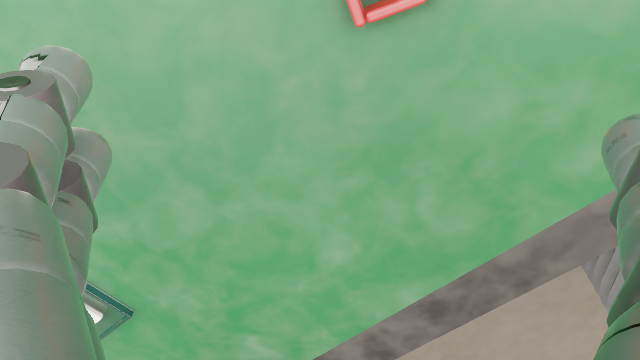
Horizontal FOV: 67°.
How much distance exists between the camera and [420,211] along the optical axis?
1.371 feet

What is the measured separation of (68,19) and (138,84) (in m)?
0.062

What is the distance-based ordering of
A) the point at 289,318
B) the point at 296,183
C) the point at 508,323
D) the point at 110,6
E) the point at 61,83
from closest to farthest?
1. the point at 61,83
2. the point at 110,6
3. the point at 296,183
4. the point at 289,318
5. the point at 508,323

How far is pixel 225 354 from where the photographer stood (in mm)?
551

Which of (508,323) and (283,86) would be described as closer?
(283,86)

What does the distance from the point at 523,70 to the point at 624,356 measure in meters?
0.313

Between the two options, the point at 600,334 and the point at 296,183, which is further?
the point at 600,334

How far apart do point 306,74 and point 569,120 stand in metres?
0.200

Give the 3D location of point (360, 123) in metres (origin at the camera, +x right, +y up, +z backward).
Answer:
(0.031, 0.044, -0.372)

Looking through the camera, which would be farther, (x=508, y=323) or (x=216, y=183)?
(x=508, y=323)

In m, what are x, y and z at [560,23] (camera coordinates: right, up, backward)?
(0.161, 0.105, -0.321)

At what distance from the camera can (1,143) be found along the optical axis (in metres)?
0.078

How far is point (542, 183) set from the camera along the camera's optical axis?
0.394 m

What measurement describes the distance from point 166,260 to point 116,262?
0.052 metres

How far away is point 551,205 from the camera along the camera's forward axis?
0.406 metres

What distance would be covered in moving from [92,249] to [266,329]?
196 mm

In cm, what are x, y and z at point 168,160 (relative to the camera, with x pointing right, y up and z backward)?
(-12.7, 1.6, -40.2)

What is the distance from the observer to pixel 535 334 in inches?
63.75

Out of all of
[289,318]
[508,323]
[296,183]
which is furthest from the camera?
[508,323]

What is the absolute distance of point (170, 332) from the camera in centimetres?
53.4

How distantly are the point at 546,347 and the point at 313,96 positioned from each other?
5.388ft

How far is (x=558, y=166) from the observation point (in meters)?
0.384

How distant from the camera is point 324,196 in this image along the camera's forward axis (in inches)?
16.31
